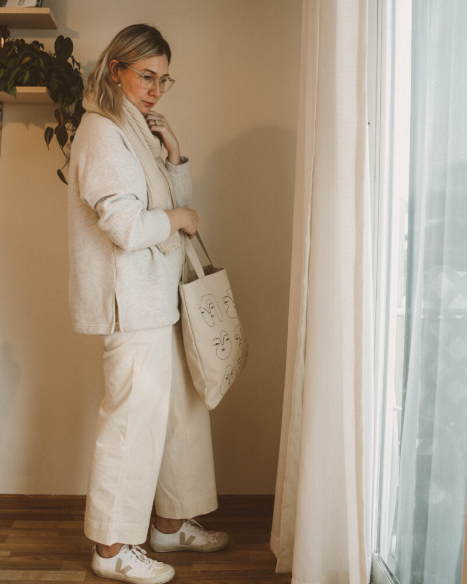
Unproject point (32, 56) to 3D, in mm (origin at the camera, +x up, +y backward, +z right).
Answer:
(771, -1724, -658)

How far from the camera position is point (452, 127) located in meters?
0.97

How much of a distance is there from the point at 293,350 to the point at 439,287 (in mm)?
515

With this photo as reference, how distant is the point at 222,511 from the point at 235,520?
8 cm

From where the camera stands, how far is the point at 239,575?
5.09 feet

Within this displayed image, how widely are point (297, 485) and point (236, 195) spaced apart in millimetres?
1046

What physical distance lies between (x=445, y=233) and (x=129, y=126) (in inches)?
35.7

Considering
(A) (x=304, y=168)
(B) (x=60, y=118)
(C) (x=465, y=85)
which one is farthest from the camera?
(B) (x=60, y=118)

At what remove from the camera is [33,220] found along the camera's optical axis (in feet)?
6.31

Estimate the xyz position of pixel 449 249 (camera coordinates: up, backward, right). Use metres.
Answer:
(0.08, -0.98, 0.40)

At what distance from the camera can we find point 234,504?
77.8 inches

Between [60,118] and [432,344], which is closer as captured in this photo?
[432,344]

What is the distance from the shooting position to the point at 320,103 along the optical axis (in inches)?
47.7

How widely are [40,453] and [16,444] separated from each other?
10cm

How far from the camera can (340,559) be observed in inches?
52.4

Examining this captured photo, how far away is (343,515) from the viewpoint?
4.28ft

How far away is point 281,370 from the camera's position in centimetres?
199

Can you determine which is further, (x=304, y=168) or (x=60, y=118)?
(x=60, y=118)

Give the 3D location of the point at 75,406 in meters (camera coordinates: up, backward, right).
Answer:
(-0.43, -1.97, -0.59)

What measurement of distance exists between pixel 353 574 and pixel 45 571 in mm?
938

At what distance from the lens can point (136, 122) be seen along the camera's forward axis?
1.49 metres

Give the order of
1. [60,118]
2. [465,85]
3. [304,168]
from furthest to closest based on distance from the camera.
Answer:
1. [60,118]
2. [304,168]
3. [465,85]

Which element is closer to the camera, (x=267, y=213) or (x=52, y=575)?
(x=52, y=575)
